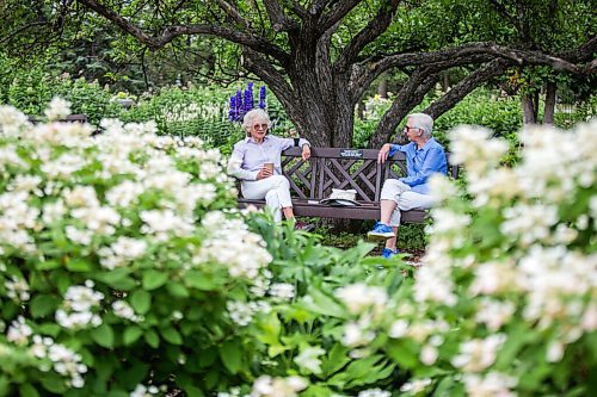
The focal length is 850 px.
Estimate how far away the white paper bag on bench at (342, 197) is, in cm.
717.2
